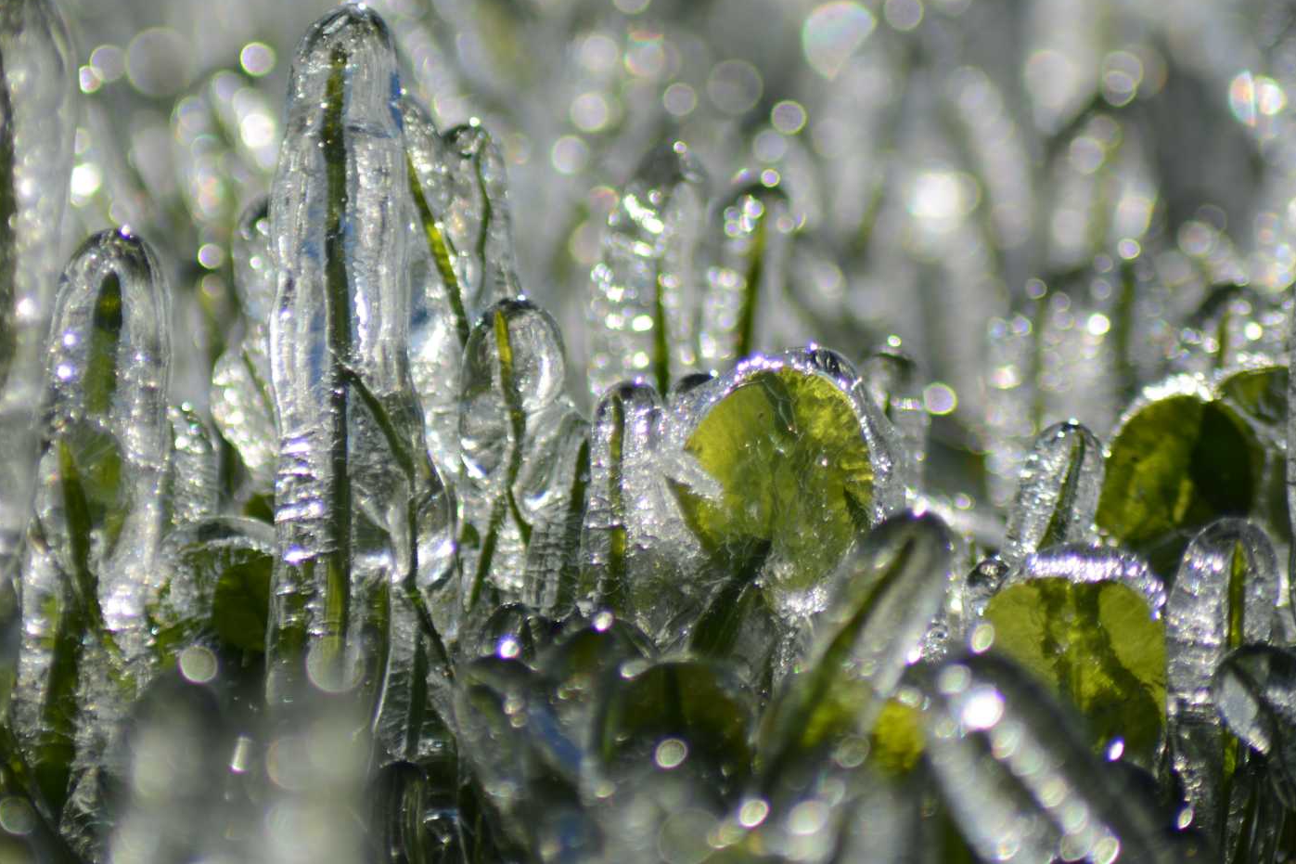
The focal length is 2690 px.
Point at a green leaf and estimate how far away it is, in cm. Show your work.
Pixel: (782, 476)
Opposite edges: (780, 367), (785, 594)
Size in the image = √((785 − 780)² + (594 − 367)²) = 227 px
Physical size ≈ 1.5 cm
Depth = focal length × physical size ÷ size in the image = 2690 × 1.5 ÷ 227 = 17.8 cm
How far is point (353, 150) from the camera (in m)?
0.18
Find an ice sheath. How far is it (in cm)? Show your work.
Pixel: (341, 369)
Opposite edges: (341, 689), (347, 6)
Size in the image = √((347 − 341)² + (689 − 6)²) = 683 px
Physical size ≈ 4.6 cm
Depth = focal length × physical size ÷ size in the image = 2690 × 4.6 ÷ 683 = 18.1 cm
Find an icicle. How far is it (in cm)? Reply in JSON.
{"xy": [0, 309], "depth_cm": 17.6}
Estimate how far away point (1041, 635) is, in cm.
18.0
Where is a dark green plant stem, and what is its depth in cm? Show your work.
Pixel: (338, 354)
Opposite edges: (338, 49), (338, 652)
Size in the image = 652 − 49 = 603 px
Physical size ≈ 4.0 cm
Depth = focal length × physical size ÷ size in the image = 2690 × 4.0 ÷ 603 = 17.8 cm
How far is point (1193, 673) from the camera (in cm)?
17.9
